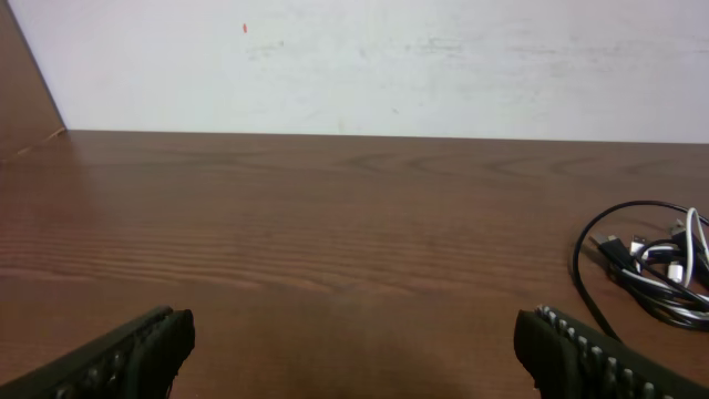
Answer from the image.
Determine whether point (x=92, y=68) is located at a distance greater than 1000 millimeters from the camera. Reply YES or NO. NO.
More than 400 millimeters between the camera and point (x=398, y=143)? Reply YES or NO. YES.
Point (x=248, y=241) or point (x=198, y=150): which one is farther away from the camera? Tell me briefly. Point (x=198, y=150) sits farther back.
